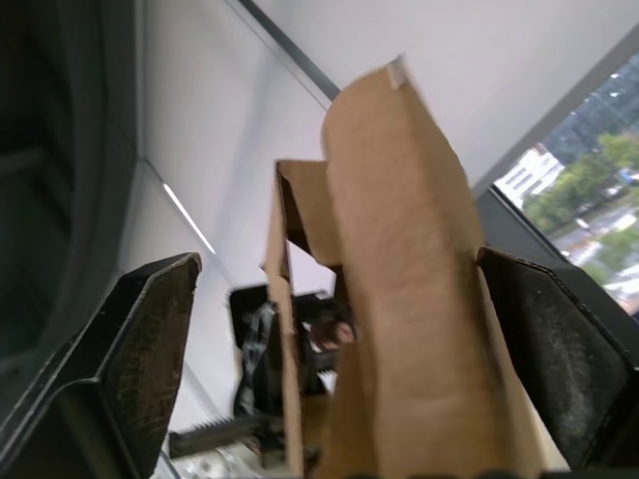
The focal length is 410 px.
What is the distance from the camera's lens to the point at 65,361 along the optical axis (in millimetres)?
62

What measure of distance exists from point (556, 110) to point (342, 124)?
2.649 ft

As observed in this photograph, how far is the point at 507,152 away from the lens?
2.729 ft

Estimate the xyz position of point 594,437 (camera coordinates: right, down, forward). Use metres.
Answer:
(0.045, 0.032, 0.066)

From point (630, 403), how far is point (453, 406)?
3.0cm

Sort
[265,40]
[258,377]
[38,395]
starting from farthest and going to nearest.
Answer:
1. [265,40]
2. [258,377]
3. [38,395]

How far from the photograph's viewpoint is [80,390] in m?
0.058

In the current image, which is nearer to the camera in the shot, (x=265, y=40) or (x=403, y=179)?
(x=403, y=179)

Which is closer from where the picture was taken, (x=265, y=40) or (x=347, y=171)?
(x=347, y=171)

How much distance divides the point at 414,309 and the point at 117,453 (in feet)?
0.198

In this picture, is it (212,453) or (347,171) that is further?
(212,453)

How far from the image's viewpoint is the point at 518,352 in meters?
0.084

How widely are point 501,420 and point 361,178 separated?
0.061 m

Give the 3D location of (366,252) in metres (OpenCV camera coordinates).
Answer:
(0.011, 0.003, 0.095)

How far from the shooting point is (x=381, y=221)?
94mm

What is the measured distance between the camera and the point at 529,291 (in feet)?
0.265

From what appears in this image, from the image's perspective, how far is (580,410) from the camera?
0.068 metres

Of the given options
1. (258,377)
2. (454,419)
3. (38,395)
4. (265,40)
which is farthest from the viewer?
(265,40)

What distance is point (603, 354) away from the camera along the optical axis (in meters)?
0.062

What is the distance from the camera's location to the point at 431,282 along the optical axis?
8.7 cm

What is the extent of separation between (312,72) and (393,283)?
0.970 meters

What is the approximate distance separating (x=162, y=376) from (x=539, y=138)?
0.877m

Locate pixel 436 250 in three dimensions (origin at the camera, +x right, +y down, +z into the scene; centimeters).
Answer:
(2.5, 0.3, 8.7)
